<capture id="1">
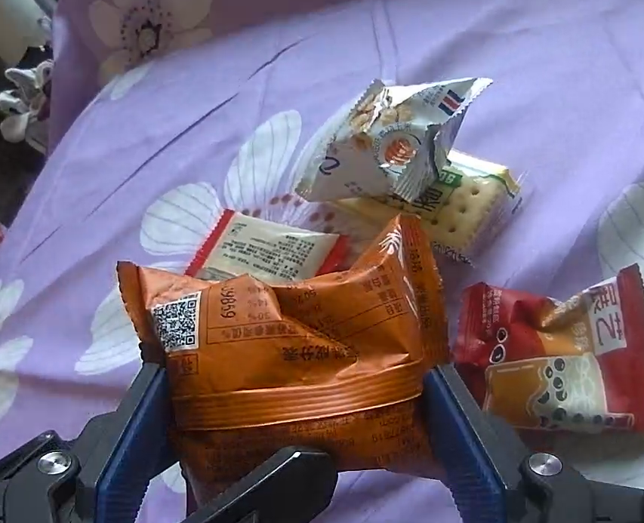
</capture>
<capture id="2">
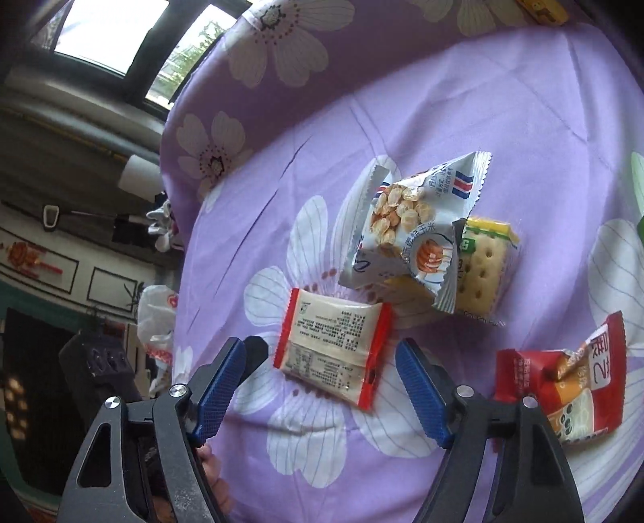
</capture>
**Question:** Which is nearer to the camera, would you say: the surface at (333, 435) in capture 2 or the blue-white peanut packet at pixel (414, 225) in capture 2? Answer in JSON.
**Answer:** {"value": "blue-white peanut packet at pixel (414, 225) in capture 2"}

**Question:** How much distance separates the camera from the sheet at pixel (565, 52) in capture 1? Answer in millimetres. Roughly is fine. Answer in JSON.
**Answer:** {"value_mm": 250}

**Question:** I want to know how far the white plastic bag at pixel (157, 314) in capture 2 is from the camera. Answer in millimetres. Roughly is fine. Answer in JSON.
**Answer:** {"value_mm": 614}

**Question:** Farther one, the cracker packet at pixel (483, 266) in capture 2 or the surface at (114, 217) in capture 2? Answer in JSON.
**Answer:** {"value": "surface at (114, 217) in capture 2"}

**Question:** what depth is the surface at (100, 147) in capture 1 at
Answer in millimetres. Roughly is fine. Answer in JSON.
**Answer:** {"value_mm": 425}

